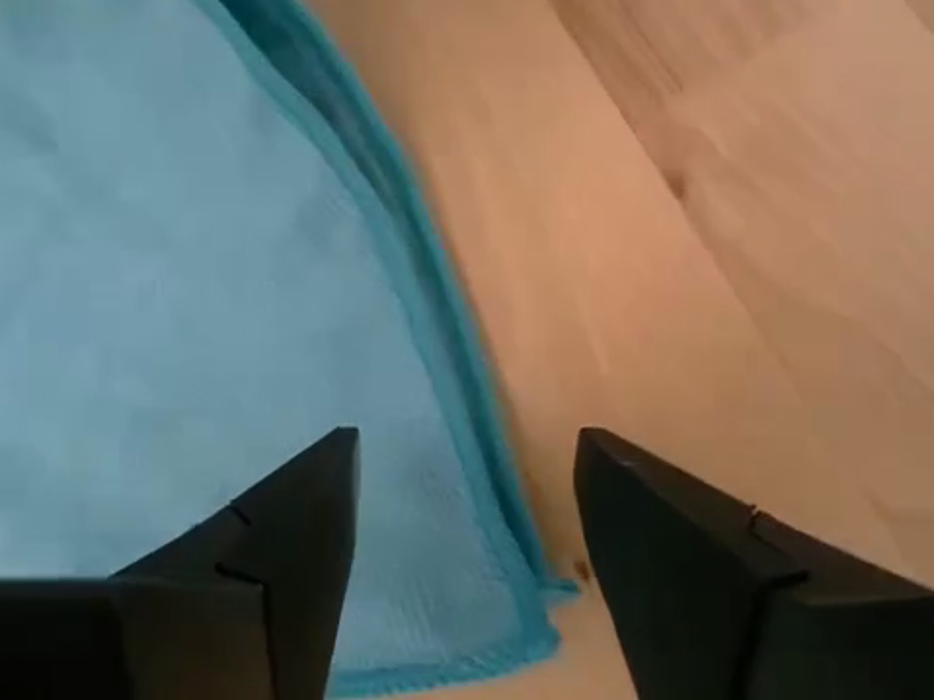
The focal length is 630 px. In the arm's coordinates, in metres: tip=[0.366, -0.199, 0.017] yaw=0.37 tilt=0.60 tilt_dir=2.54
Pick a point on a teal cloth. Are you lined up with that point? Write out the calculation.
Teal cloth: pixel (117, 289)
Going straight down, the gripper lands at: (493, 463)
Error right in the picture ≈ -0.100 m
Error up in the picture ≈ 0.044 m
Picture right, in the arm's axes = (cos(yaw), sin(yaw)) = (cos(0.37), sin(0.37)) = (0.932, 0.362)
Picture up, in the arm's axes = (-sin(yaw), cos(yaw)) = (-0.362, 0.932)
Move = error right * picture right + error up * picture up = -0.100 * (0.932, 0.362) + 0.044 * (-0.362, 0.932) = (-0.109, 0.005) m
New position = tip + move = (0.366, -0.199) + (-0.109, 0.005) = (0.257, -0.194) m
Distance to move = sqrt((-0.109)^2 + 0.005^2) = 0.109 m
Lined up (within 0.02 m)? 0.109 >= 0.02, so no
